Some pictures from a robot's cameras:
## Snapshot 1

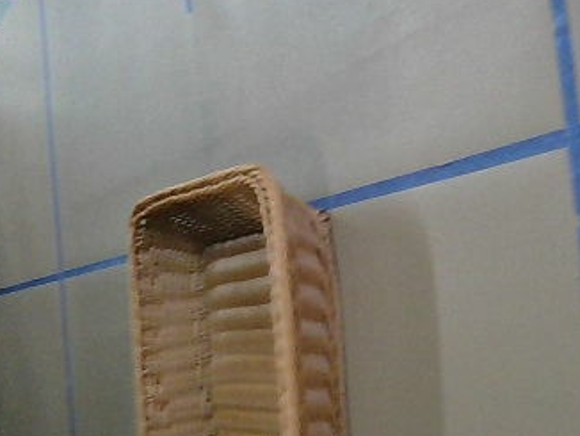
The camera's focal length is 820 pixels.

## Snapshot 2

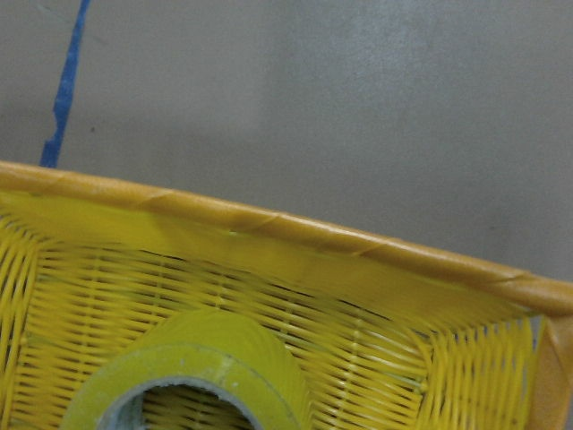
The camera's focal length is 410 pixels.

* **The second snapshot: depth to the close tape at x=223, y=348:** 18cm
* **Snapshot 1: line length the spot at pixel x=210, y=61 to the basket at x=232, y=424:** 32cm
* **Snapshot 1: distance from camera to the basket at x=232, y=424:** 71cm
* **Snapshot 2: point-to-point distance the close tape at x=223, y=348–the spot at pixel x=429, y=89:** 17cm
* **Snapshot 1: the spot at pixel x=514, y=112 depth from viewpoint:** 46cm
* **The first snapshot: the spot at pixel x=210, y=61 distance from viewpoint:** 75cm
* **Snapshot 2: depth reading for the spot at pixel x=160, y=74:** 23cm
